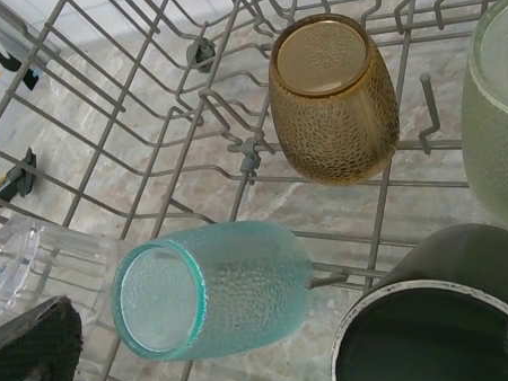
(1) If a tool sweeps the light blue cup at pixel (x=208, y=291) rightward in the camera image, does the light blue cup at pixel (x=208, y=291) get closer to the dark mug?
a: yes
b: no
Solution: a
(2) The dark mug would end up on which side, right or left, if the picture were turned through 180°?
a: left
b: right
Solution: a
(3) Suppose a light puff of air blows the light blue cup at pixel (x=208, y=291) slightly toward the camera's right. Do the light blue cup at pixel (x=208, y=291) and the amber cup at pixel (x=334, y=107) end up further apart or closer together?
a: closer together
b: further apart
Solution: a
